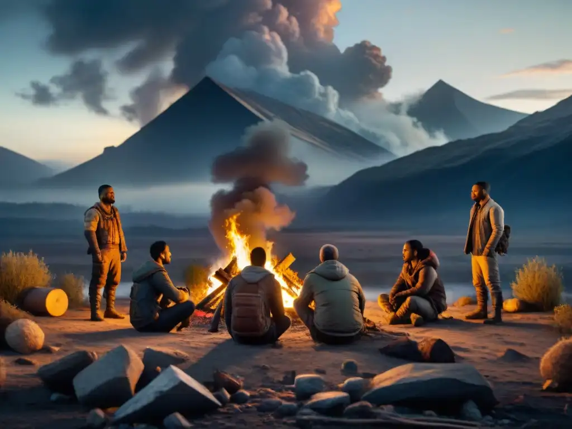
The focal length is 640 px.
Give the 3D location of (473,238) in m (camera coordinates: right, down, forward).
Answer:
(2.95, 0.38, 10.05)

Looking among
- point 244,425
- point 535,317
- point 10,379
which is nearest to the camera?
point 244,425

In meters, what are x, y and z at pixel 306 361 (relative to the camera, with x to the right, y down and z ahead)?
(0.22, 1.62, 7.05)

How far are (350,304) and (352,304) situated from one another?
0.14 ft

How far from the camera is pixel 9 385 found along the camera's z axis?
6238mm

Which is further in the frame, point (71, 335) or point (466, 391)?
point (71, 335)

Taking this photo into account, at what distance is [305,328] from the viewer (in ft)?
32.4

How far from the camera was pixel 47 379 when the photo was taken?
6.05 metres

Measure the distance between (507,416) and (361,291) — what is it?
9.31 feet

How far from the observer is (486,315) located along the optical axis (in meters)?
10.4

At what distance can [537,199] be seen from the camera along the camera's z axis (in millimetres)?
75125

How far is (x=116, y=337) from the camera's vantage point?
8.47 m

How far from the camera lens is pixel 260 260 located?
7895mm

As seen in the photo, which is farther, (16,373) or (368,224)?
(368,224)

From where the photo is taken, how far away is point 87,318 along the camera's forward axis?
1057 cm

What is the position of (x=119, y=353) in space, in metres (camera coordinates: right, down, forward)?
(-1.53, 1.28, 5.89)

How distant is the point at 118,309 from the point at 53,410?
6.85 metres

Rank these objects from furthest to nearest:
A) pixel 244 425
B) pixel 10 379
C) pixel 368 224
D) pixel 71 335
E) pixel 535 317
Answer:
pixel 368 224
pixel 535 317
pixel 71 335
pixel 10 379
pixel 244 425

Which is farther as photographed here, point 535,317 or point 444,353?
point 535,317

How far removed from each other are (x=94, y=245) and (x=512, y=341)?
6.33 m

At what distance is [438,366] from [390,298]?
394 centimetres

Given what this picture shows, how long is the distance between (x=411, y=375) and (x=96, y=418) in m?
2.69

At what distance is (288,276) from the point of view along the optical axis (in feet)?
38.5
